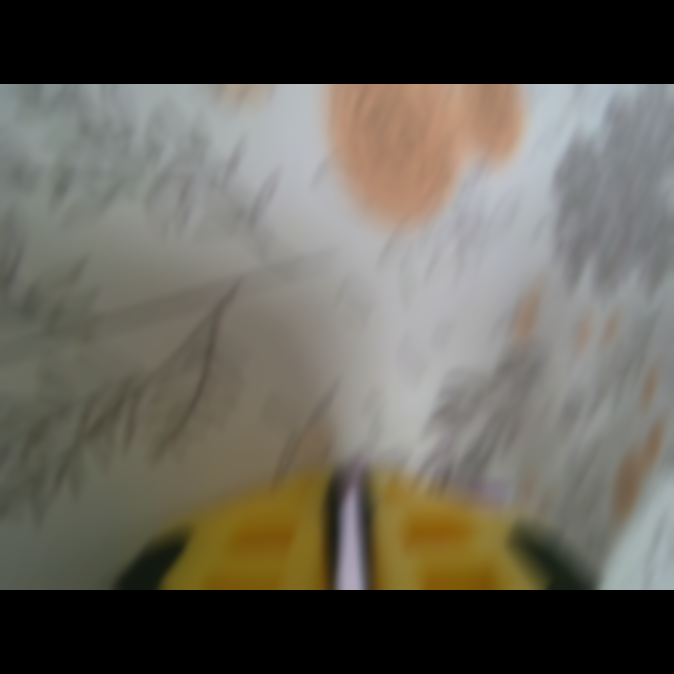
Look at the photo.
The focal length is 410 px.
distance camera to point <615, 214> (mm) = 181
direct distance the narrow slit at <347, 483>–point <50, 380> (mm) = 66
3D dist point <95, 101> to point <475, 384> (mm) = 115
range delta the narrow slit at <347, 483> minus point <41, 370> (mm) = 38
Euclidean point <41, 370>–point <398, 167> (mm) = 86
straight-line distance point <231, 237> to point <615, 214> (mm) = 180
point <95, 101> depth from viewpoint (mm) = 63
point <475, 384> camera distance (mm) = 127
